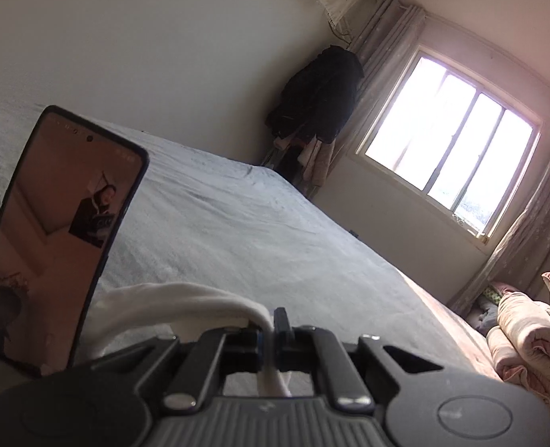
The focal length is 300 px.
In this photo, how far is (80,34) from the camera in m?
0.91

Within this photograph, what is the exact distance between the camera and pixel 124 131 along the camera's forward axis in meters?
0.81

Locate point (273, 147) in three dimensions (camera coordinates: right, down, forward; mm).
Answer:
(-9, -680, 2606)

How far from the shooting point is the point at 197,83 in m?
1.66

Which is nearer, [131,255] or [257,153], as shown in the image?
[131,255]

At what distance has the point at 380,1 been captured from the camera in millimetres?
2229

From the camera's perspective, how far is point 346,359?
0.08m

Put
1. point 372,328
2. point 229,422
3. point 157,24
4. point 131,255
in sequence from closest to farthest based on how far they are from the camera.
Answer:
point 229,422
point 131,255
point 372,328
point 157,24

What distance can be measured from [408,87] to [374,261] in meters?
2.10

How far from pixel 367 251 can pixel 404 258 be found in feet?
4.03

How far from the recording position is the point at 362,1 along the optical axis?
7.357 feet

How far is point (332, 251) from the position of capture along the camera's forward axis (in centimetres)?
92.7

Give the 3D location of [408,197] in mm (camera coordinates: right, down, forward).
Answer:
(1126, -236, 2356)

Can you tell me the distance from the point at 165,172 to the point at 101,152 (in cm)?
58.4

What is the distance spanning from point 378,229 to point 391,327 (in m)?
1.95

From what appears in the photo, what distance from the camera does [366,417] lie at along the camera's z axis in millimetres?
52

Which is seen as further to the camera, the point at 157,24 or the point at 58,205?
the point at 157,24

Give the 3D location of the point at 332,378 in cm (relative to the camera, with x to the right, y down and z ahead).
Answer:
(1.5, 3.9, 6.7)

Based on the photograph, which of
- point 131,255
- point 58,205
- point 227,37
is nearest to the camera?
point 58,205

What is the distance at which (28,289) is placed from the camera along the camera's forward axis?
12.6cm

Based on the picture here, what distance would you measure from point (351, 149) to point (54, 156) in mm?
2609

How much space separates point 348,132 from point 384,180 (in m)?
0.52

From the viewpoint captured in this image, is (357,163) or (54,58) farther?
(357,163)
